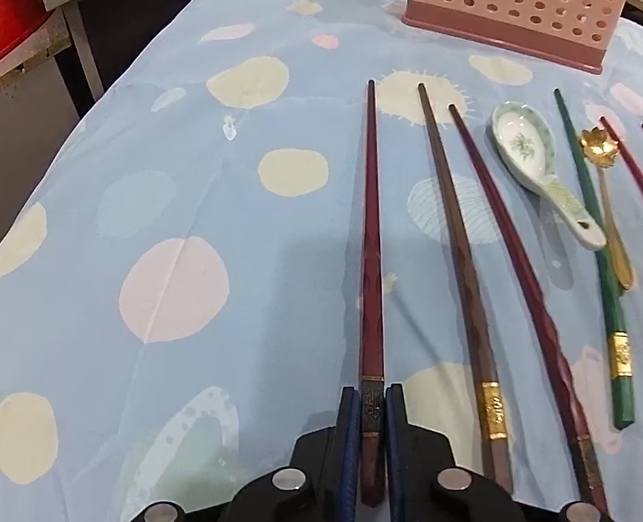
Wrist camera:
What depth does the camera see the point at [500, 154] at? Answer: About 20.8 centimeters
What depth does the camera see the point at [492, 216] at? Answer: About 18.4 centimeters
What depth does the camera see the point at [85, 364] at? Answer: About 13.9 centimeters
What depth does the camera see the point at [511, 390] at? Answer: About 13.2 centimeters
What depth does the camera see the point at [510, 401] at? Answer: About 13.0 centimeters
